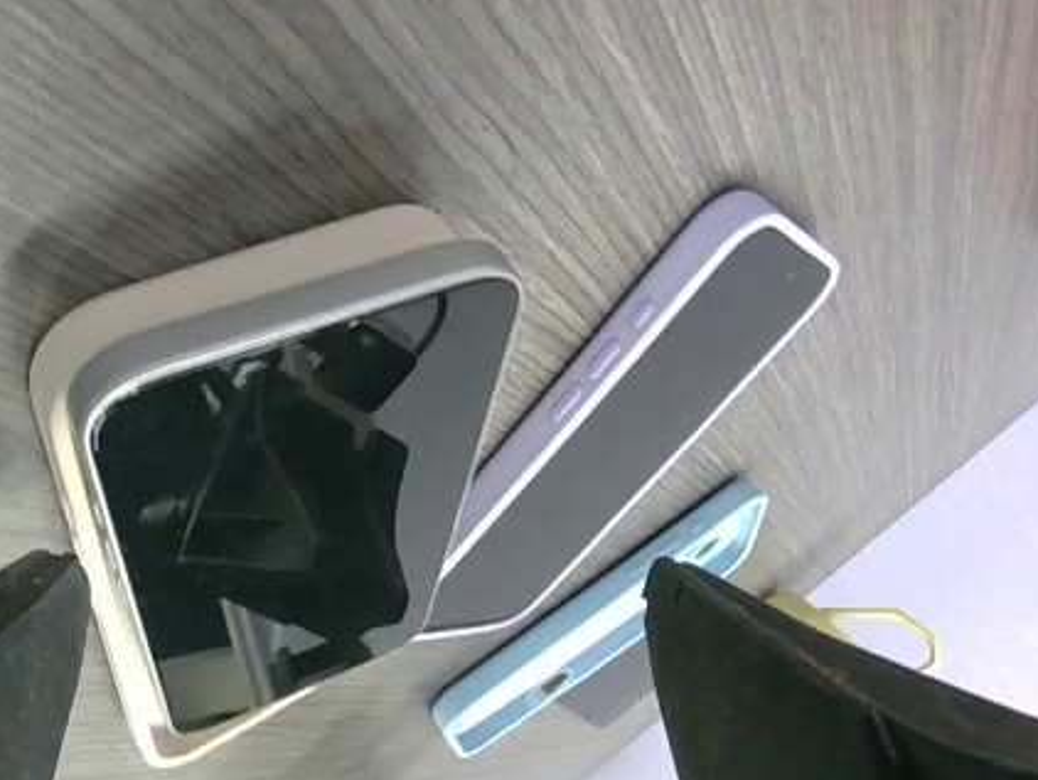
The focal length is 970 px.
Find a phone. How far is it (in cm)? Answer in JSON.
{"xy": [741, 279], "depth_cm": 23.0}
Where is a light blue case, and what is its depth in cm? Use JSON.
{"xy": [500, 685], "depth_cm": 38.0}
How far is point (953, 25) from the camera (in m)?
0.225
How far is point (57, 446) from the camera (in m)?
0.137
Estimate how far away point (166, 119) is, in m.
0.124
